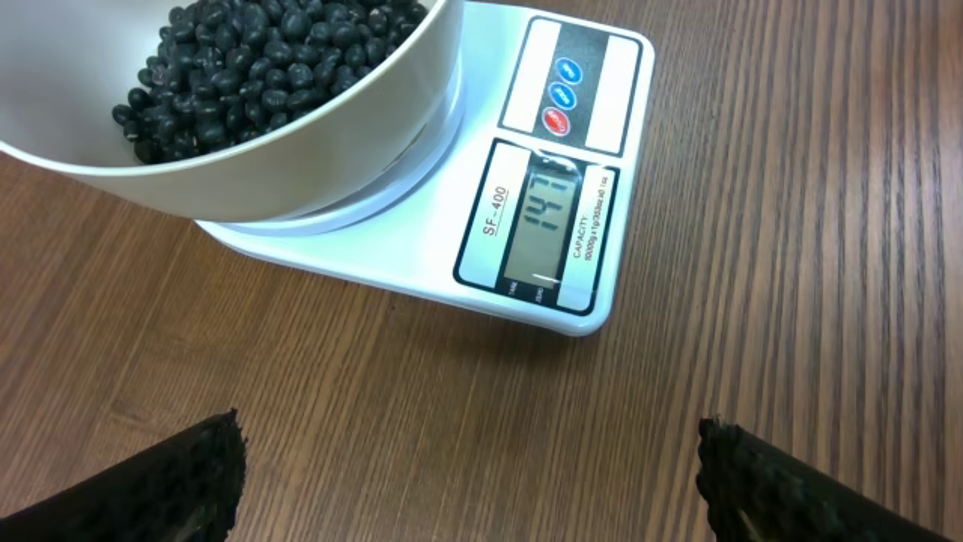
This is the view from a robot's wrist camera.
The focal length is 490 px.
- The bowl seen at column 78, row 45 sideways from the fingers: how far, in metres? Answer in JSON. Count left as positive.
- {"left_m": 0.160}
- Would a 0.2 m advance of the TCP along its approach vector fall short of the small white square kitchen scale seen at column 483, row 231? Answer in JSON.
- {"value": false}
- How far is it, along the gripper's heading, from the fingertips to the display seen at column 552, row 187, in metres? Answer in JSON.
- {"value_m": 0.129}
